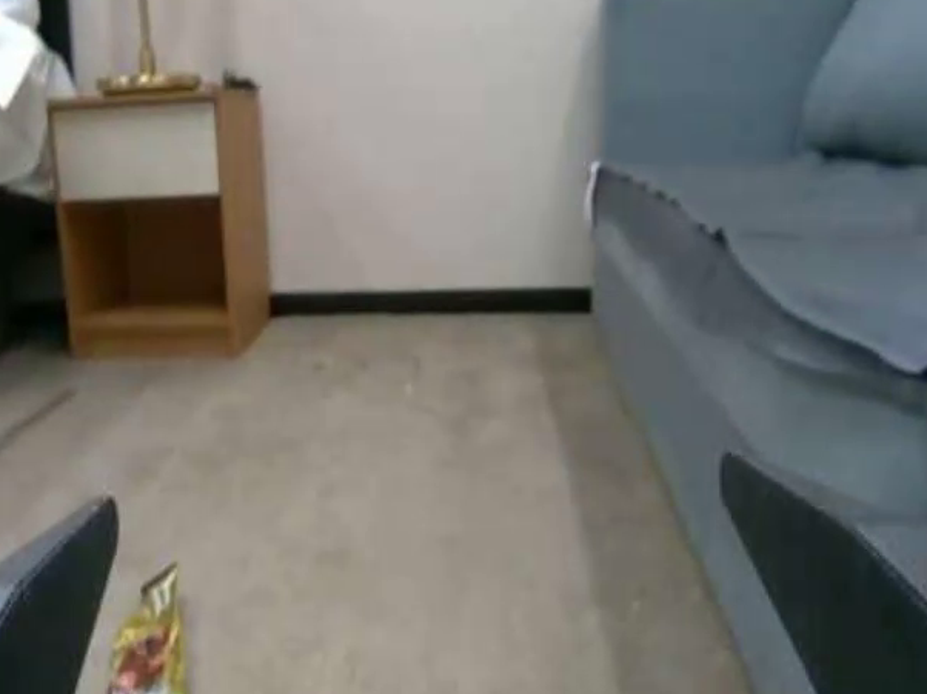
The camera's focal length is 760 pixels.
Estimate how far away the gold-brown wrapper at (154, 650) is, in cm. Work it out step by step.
Actual size ~ 7.4 cm
Edges: (111, 655), (185, 648)
Apparent size = sqrt((185 - 111)**2 + (655 - 648)**2) = 74 px
Depth = focal length * actual size / apparent size = 760 * 7.4 / 74 = 76.0 cm
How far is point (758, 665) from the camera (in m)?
0.650
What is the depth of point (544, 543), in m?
0.941
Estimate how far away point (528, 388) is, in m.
1.429
